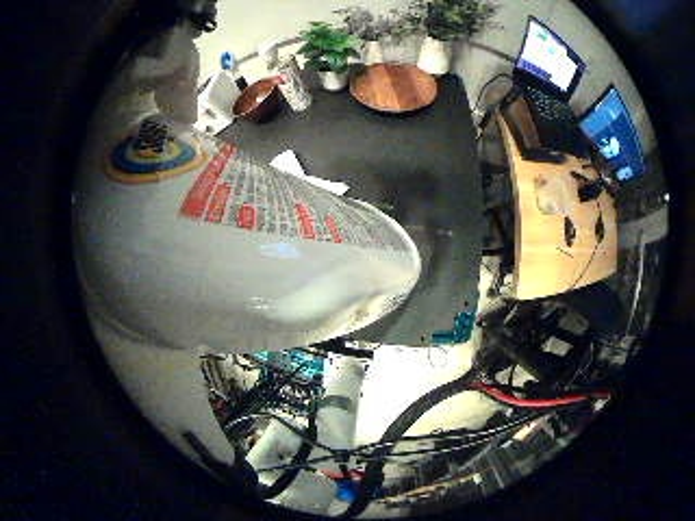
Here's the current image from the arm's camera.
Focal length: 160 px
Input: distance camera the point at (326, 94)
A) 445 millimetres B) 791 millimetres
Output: A
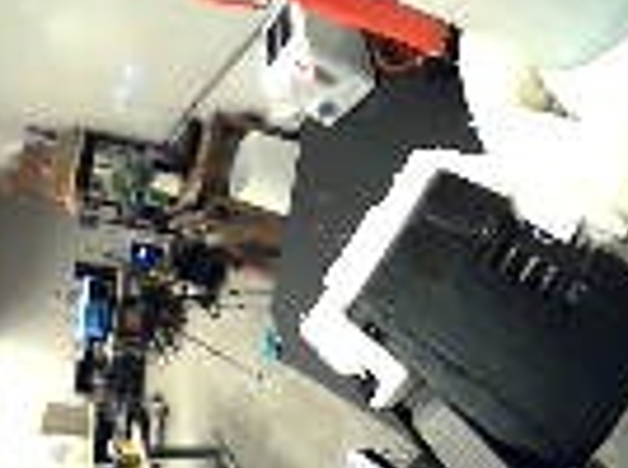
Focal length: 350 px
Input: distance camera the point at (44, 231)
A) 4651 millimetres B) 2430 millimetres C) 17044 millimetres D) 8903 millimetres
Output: A
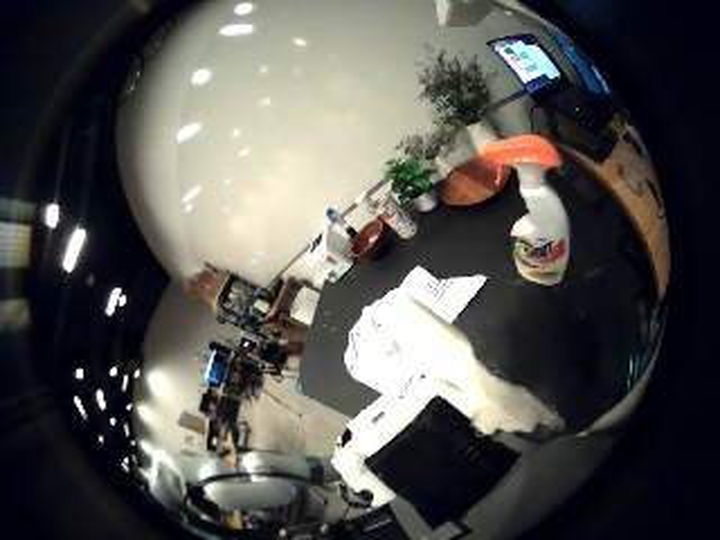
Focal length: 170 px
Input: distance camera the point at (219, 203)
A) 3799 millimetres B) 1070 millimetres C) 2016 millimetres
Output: B
